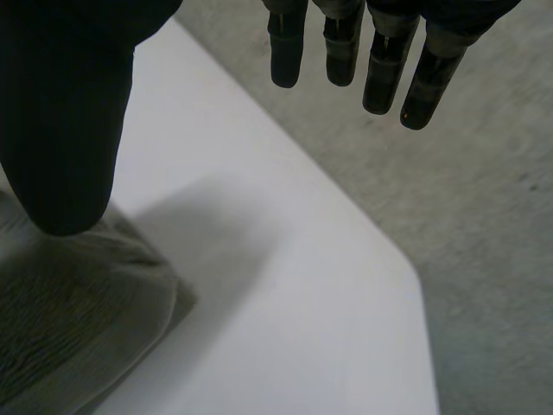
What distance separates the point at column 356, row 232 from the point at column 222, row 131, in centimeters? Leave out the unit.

23.5

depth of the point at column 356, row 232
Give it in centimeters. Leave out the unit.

49.1

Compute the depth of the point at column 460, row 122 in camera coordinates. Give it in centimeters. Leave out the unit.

48.6

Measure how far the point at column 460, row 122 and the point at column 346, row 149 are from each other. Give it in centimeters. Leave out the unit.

16.6

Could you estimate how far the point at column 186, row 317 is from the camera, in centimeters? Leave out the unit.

20.3

